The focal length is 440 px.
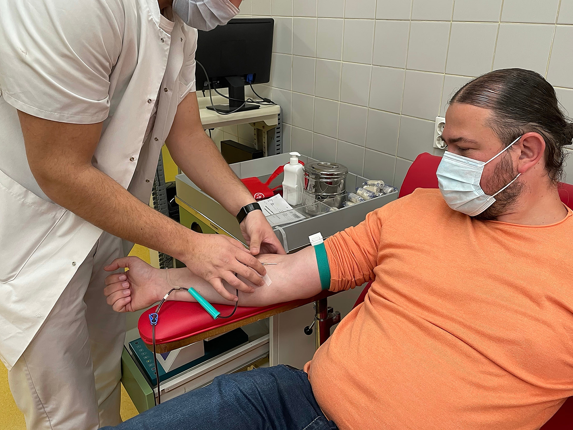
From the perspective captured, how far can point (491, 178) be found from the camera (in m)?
0.98

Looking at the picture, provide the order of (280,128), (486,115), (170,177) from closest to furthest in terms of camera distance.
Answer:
(486,115) < (280,128) < (170,177)

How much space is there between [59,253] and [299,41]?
147 cm

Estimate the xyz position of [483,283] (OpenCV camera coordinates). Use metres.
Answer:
(0.43, 0.15, 0.95)

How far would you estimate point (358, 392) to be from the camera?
0.95 meters

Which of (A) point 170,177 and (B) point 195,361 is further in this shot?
(A) point 170,177

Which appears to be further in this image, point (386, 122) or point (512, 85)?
point (386, 122)

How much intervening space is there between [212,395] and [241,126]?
71.1 inches

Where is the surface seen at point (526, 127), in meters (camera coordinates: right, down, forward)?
(0.53, -0.19, 0.96)

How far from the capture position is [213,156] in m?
1.37

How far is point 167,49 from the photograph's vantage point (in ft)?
3.60

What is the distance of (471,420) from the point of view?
2.86ft

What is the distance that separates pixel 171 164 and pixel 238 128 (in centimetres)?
74

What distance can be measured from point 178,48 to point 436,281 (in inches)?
34.7

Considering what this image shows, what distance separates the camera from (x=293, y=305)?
3.80 feet

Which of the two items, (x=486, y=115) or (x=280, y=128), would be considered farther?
(x=280, y=128)

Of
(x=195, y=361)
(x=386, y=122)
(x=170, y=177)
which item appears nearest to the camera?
(x=195, y=361)

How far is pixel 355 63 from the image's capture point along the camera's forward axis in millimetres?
1822

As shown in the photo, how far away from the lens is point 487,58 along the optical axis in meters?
1.40

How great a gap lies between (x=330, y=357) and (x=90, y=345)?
0.77 metres

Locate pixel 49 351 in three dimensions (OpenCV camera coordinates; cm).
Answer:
(-59, 34, 110)

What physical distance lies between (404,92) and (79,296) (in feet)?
4.29

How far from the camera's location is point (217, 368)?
1263 millimetres
